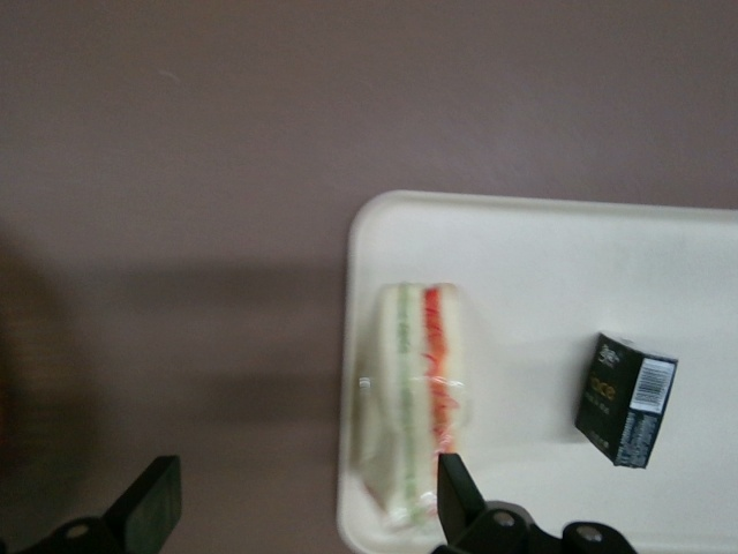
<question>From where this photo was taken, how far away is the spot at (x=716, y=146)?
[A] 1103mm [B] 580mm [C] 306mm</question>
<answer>C</answer>
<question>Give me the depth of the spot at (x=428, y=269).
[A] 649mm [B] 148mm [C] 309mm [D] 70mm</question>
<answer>C</answer>
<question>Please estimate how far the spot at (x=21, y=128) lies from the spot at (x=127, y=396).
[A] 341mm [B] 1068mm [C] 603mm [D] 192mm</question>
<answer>D</answer>
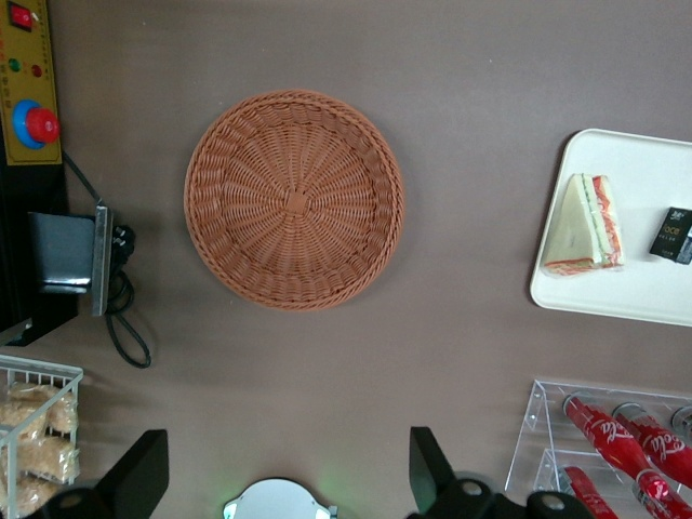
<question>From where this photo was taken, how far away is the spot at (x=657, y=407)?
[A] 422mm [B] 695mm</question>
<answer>B</answer>
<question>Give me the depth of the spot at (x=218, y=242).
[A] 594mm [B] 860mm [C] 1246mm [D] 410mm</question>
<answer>A</answer>
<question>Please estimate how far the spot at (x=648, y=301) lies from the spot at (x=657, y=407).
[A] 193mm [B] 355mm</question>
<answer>A</answer>
